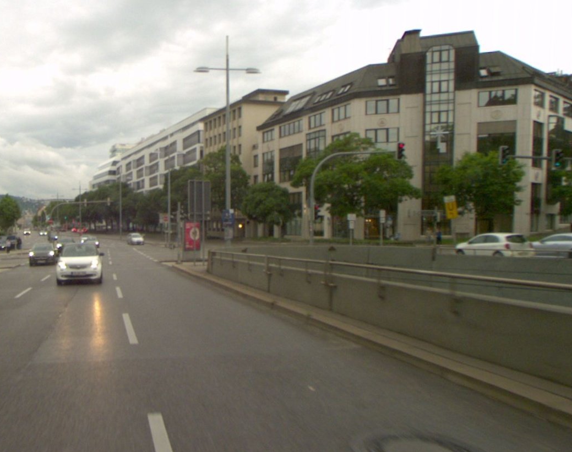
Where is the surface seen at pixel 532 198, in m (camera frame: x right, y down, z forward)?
(25.46, -2.88, 68.67)

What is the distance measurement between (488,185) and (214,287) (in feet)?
158

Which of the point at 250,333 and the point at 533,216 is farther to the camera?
the point at 533,216

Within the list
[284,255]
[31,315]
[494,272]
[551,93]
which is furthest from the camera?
[551,93]

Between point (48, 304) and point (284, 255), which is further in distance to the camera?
point (284, 255)

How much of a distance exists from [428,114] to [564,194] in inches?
659

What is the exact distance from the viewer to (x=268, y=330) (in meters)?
9.16

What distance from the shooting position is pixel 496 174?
59479mm

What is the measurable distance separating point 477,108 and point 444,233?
19.4 metres

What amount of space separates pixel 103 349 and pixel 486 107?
2661 inches

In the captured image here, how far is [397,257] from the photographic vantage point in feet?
77.6

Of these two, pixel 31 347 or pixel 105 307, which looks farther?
pixel 105 307

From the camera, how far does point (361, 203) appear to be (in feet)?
202

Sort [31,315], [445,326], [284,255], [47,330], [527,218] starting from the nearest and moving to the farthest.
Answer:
[445,326] → [47,330] → [31,315] → [284,255] → [527,218]

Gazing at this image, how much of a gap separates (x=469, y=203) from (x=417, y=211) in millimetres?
6874

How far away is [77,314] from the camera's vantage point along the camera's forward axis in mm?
10536

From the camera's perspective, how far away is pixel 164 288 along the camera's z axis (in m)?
16.1

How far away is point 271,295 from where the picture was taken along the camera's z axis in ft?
41.3

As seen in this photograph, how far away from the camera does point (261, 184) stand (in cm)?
7692

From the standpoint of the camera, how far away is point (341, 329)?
867 cm

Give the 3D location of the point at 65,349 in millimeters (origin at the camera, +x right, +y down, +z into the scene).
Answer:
(-3310, 1903, 6987)

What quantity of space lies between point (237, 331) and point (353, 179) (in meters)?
51.0

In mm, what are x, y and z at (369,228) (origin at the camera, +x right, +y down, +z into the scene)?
(9178, 435, 70083)
